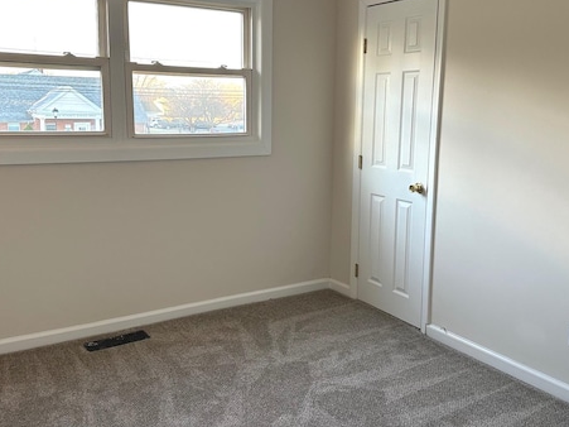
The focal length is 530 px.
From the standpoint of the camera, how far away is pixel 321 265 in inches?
165

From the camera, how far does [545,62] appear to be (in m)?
2.57

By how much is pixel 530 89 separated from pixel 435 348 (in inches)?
62.1

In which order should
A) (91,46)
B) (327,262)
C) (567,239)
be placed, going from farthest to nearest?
(327,262) → (91,46) → (567,239)

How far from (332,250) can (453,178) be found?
4.45 feet

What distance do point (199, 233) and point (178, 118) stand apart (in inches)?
30.7

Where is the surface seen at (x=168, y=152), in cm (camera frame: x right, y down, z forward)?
(-74, -39, 338)

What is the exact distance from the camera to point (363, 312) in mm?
3745

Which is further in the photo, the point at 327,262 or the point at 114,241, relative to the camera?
the point at 327,262

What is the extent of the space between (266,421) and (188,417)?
36 cm

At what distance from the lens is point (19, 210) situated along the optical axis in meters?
3.01

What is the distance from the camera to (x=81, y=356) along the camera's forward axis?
120 inches

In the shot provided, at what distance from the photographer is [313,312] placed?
373 cm

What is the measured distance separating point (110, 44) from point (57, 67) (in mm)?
330

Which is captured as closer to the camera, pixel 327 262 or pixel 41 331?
pixel 41 331

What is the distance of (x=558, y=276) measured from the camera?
8.63 feet

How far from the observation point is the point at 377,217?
371 cm

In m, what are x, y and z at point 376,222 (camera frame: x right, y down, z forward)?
(0.65, 0.06, 3.72)

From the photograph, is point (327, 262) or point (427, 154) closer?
point (427, 154)

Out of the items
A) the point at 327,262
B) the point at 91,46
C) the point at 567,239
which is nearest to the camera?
the point at 567,239

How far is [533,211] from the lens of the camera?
106 inches

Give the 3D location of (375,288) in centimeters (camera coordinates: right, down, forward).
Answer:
(65, 53, 381)

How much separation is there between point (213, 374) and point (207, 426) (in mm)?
469
